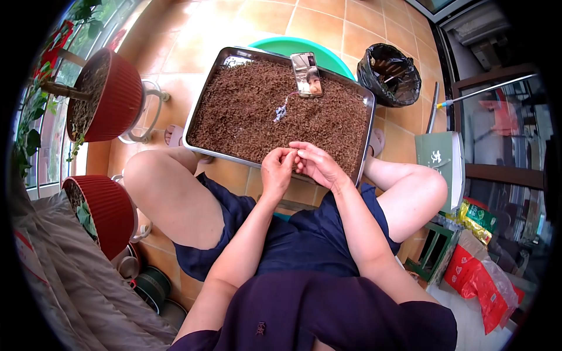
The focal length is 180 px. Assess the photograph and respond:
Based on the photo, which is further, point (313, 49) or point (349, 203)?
point (313, 49)

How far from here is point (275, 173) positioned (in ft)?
1.32

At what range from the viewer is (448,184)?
0.57m

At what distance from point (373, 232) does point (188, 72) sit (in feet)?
3.25

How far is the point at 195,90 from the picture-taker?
0.70 metres

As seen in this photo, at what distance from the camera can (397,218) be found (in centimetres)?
36.8

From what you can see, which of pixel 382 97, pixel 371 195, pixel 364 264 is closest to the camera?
pixel 364 264

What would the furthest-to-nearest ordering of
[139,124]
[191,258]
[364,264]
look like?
1. [139,124]
2. [364,264]
3. [191,258]

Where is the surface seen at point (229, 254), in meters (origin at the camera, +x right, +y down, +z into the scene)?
(-0.110, 0.152, 0.335)

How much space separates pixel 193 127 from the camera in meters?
0.50

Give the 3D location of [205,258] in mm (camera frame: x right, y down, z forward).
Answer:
(-157, 161, 319)

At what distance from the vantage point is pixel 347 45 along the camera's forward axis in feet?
2.32

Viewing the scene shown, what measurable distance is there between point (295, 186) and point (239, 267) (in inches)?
17.92

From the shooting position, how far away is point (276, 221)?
0.46 m

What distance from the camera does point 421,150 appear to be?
0.77 m

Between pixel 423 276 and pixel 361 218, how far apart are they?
0.77m

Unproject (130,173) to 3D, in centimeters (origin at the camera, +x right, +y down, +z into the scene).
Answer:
(-28.5, -1.2, 24.7)

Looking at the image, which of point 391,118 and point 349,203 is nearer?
point 349,203

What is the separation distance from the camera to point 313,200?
0.77 m

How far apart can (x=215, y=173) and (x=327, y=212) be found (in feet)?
1.56

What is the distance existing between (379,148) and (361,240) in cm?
54.5

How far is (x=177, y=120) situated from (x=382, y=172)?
0.86 m

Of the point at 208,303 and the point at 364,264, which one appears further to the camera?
the point at 364,264
